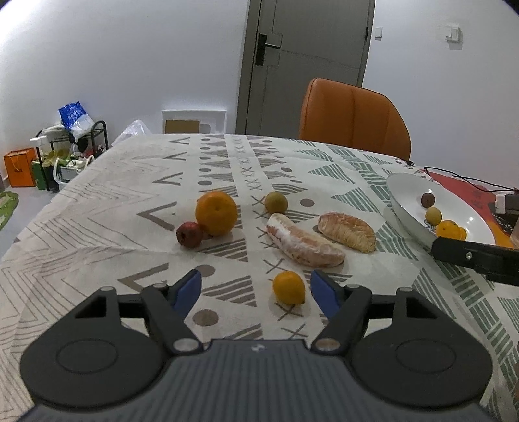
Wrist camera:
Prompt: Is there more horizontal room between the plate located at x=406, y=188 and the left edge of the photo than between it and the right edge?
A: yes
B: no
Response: A

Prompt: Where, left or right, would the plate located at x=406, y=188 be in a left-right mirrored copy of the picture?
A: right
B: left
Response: B

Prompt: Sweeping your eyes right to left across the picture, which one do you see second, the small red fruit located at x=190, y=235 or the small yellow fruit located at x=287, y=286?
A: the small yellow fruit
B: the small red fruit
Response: B

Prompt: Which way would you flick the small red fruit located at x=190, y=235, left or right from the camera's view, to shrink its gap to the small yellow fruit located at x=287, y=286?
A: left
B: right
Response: B

